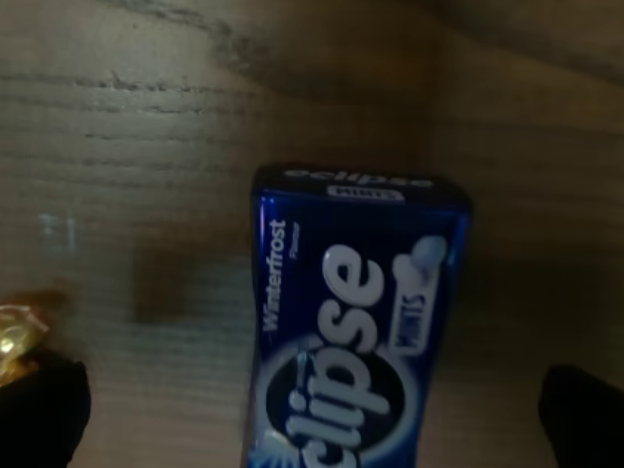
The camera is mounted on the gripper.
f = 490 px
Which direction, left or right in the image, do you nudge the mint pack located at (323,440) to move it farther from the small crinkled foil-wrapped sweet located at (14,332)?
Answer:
Right.
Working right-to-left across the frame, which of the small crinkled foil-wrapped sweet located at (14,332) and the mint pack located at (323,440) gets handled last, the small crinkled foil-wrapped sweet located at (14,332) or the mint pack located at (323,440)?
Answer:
The small crinkled foil-wrapped sweet.
